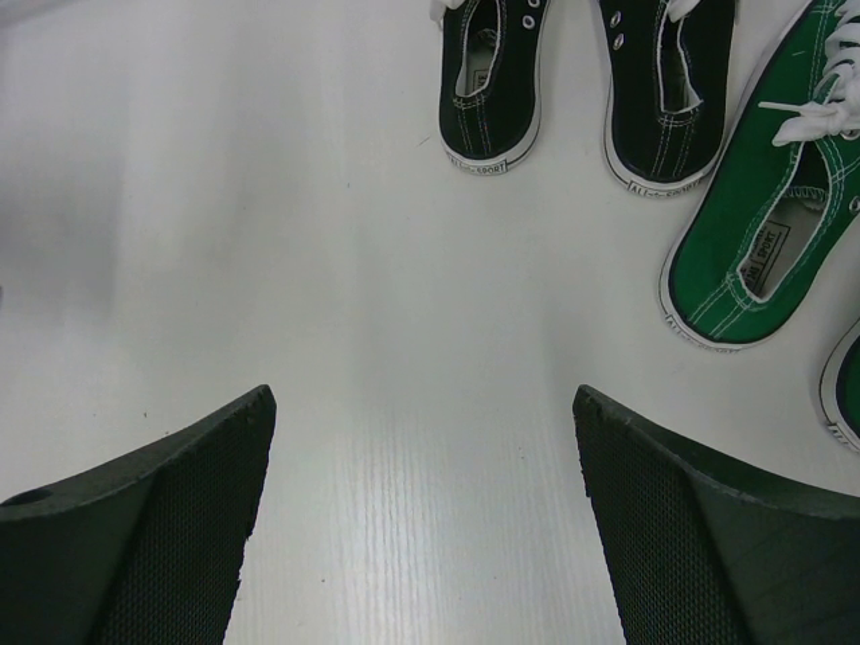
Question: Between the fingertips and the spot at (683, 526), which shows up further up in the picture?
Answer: the fingertips

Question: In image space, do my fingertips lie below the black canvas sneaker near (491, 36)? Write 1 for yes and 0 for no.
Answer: 1

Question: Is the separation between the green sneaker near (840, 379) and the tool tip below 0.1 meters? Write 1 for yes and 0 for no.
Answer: 0

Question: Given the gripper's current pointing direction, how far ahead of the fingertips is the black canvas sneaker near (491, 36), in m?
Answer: about 0.254 meters

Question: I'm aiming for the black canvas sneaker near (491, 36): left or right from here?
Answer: right

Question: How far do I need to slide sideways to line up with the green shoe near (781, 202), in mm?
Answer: 183 millimeters to the right

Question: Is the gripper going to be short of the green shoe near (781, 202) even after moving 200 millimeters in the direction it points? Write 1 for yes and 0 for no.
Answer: 0

